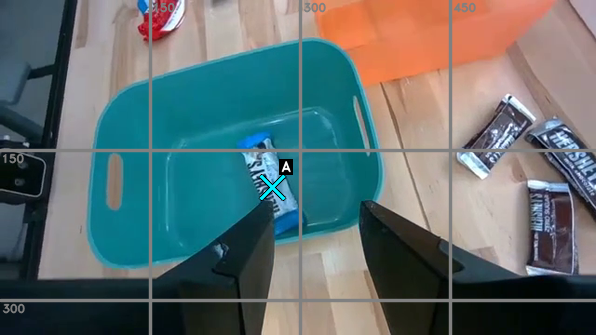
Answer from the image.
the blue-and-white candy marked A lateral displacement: 3 cm left
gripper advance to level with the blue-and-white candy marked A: 14 cm
